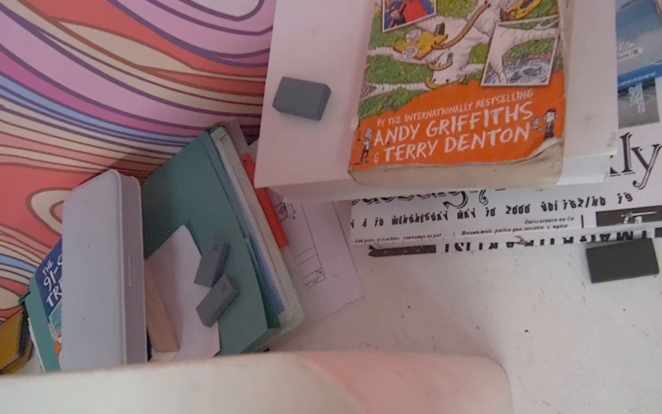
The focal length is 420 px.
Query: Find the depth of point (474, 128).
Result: 24.0 cm
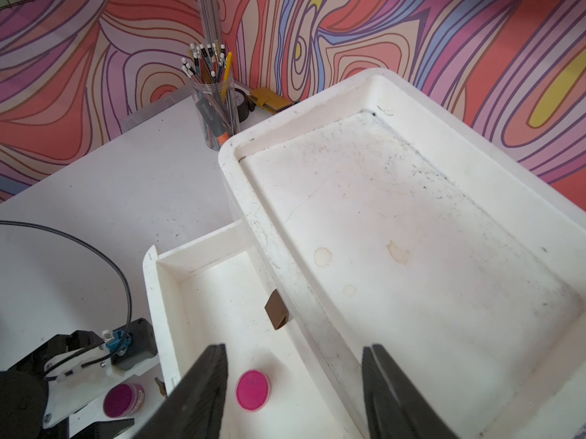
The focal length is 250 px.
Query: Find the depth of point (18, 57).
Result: 44.5 cm
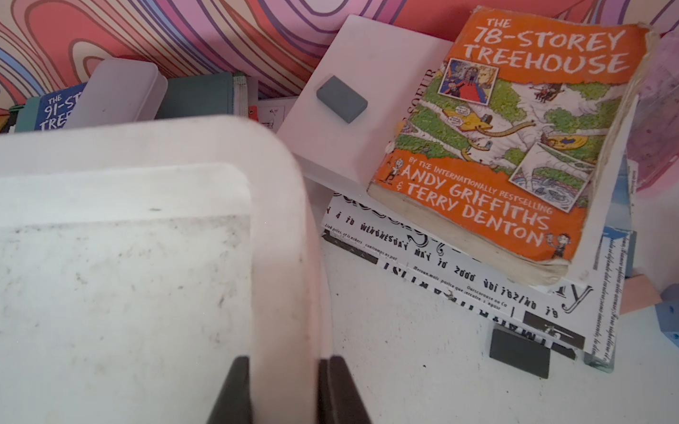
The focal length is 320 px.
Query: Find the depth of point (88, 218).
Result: 11.0 cm
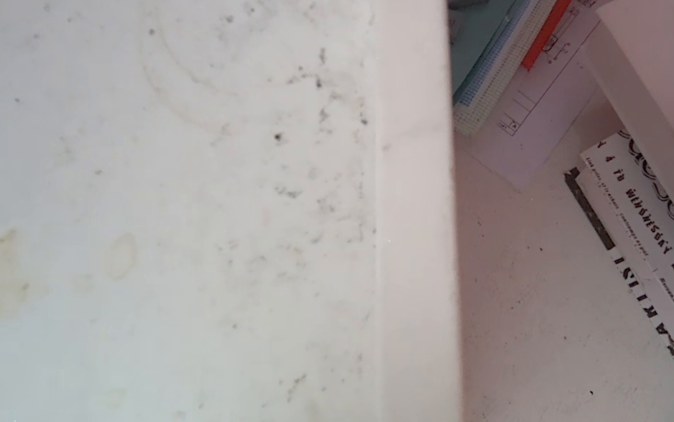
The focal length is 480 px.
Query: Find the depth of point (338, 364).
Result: 11.4 cm
